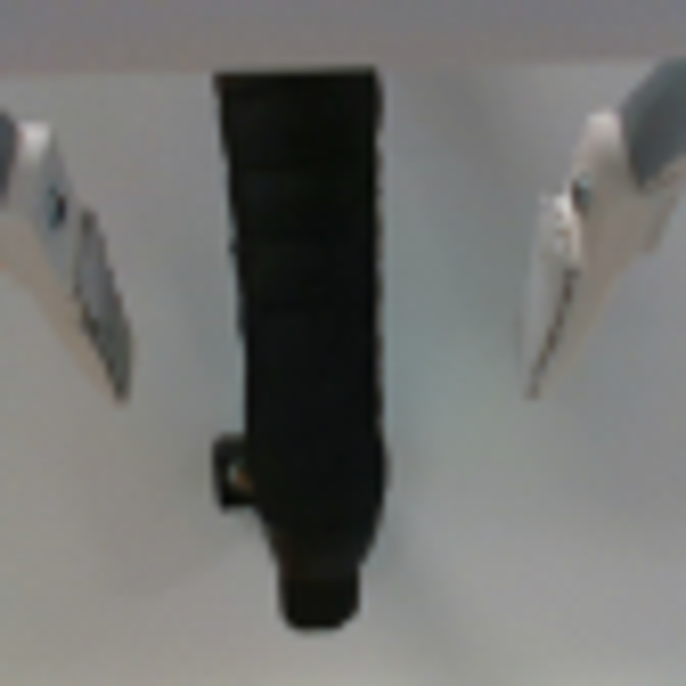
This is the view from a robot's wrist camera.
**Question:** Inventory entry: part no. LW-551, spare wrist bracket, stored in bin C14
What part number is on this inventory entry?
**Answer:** The part number is LW-551.

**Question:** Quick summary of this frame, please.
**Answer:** A low-resolution view of a long black object between two open, pale gripper fingers over a plain grey surface.

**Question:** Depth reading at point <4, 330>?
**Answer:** 23.6 cm

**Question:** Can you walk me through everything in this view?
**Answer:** A long black object hangs or extends down the middle of the frame, narrowing to a rounded tip, with a small black piece sticking out on its left. Pale gripper fingers with grey parts come in from the left and right edges, not touching it. The background is a plain, blurry light grey surface, with a slightly different grey band along the top.

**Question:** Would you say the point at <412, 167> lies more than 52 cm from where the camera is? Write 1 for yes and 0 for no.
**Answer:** 0

